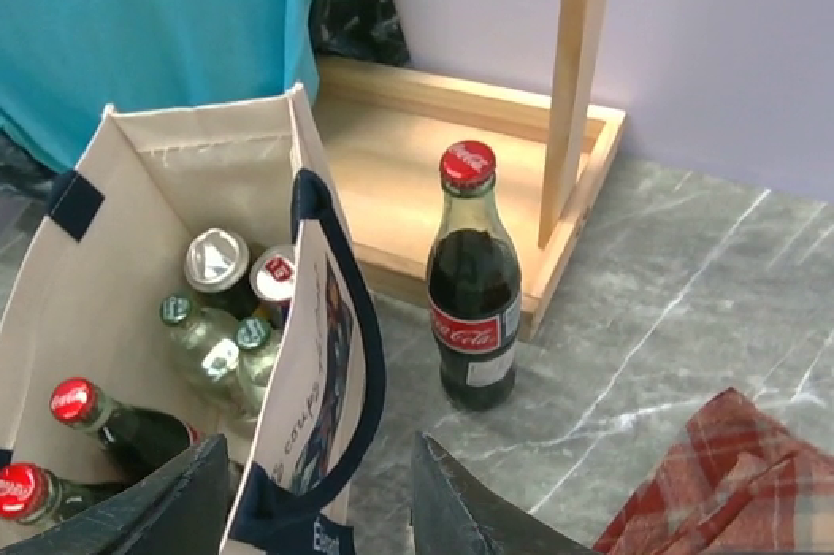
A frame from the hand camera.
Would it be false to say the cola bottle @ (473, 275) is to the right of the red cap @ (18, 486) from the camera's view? No
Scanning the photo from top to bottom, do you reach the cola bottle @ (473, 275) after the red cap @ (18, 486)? No
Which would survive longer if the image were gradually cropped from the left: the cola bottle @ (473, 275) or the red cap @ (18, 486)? The cola bottle
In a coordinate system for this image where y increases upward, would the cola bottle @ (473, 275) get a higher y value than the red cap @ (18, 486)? Yes
